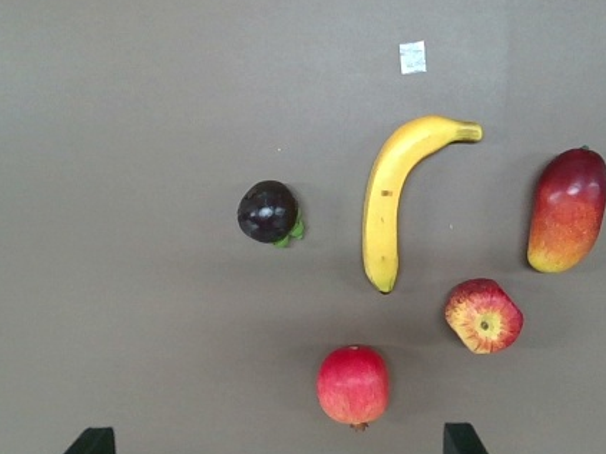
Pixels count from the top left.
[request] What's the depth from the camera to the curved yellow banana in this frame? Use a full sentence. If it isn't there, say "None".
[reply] The curved yellow banana lies at roughly 21.2 inches from the camera.
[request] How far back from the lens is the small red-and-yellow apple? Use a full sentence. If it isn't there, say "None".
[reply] The estimated depth of the small red-and-yellow apple from the camera is 20.5 inches.
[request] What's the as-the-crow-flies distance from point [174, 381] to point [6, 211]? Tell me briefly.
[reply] Straight-line distance, point [174, 381] to point [6, 211]: 10.8 inches.
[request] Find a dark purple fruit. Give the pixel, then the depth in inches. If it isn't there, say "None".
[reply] [268, 209], 21.4 inches
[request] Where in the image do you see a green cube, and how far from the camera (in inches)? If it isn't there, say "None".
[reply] None
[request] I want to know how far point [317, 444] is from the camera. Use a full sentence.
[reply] Looking through the camera, point [317, 444] is about 24.8 inches away.
